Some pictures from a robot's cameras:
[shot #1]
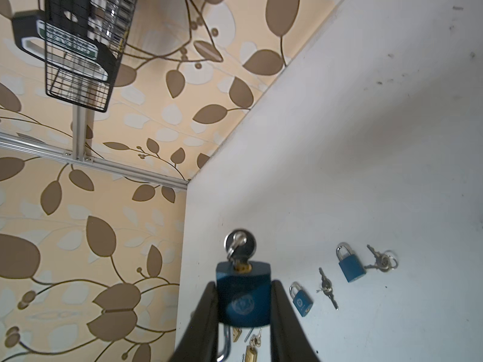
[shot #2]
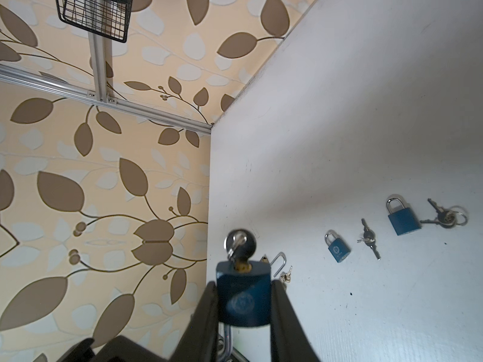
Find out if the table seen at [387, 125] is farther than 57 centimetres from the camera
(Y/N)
N
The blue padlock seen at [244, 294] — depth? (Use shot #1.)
Roughly 8.4 centimetres.
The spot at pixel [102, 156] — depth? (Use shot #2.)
Approximately 73.9 centimetres.
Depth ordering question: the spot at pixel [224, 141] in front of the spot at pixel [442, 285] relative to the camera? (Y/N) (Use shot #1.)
N
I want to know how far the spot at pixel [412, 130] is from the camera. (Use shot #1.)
24.3 centimetres or so.
